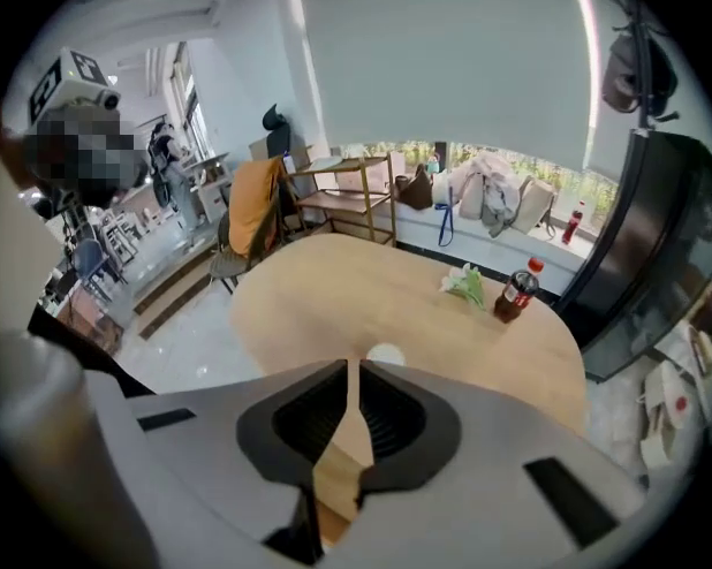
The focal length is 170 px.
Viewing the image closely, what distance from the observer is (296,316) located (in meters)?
0.42

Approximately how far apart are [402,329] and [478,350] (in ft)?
0.54

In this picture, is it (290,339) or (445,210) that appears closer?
(290,339)

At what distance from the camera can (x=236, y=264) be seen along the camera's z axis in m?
0.75

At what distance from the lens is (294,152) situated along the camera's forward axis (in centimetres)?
100.8

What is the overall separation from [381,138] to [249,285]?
3.995ft

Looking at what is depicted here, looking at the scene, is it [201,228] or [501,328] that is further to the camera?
[201,228]

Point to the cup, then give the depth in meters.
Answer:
(383,355), 0.258 meters

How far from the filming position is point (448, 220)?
0.90m

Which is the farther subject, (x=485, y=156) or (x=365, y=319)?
(x=485, y=156)

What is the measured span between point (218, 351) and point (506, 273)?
6.073 feet

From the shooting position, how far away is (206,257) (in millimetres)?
1491

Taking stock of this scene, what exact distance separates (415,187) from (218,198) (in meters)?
2.41

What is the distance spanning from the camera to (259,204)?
70.0 centimetres

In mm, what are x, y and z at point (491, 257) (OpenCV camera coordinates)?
(791, -151, 861)

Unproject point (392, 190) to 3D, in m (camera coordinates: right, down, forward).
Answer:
(0.214, -0.547, 0.924)

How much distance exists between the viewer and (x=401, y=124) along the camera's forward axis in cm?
83.2

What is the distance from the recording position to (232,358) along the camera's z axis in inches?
34.66
